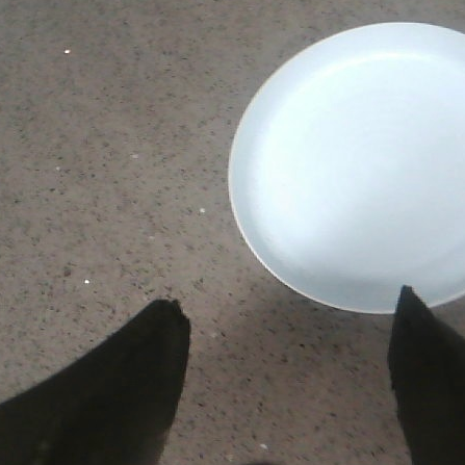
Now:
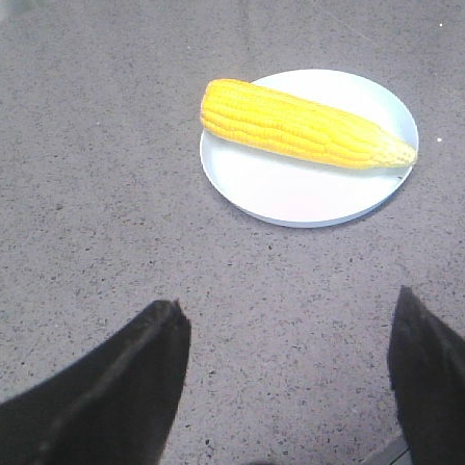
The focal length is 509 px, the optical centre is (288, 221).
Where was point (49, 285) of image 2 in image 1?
hidden
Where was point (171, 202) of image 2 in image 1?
[201, 260]
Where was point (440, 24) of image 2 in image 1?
out of view
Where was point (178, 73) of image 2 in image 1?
[186, 35]
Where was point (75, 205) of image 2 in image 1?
[85, 268]
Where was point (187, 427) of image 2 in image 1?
out of view
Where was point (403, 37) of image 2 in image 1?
out of view
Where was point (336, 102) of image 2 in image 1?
[415, 74]
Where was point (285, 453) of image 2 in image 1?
out of view
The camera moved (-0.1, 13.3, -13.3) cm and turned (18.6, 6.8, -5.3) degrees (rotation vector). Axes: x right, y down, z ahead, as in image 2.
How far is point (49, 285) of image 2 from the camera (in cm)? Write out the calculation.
Same point in image 1: hidden, so can't triangulate
Estimated depth ≈ 38.0 cm
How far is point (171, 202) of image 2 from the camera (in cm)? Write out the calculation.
Same point in image 1: (201, 260)
Lens distortion: small
Without the rotation = (201, 260) rotated by (-18.6, -6.8, 5.3) degrees = (115, 428)
Parallax in y = 428 - 202 = 226 px
Pixels from centre = 428 - 221 = 207 px
Depth = (focal length × move down - pixels from centre × move ahead) / parallax = (509 × 13.3 - 207 × (-13.3)) / 226 = (6769.7 - (-2753.1)) / 226 = 9522.8 / 226 = 42.1 cm
